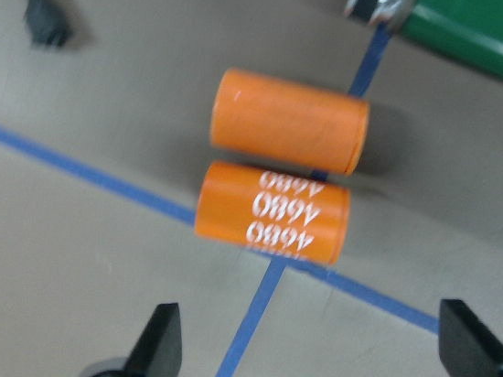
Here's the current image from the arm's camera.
fingertip offset to the orange cylinder at (267, 116) - Left 1.6 centimetres; up 7.2 centimetres; forward 7.4 centimetres.
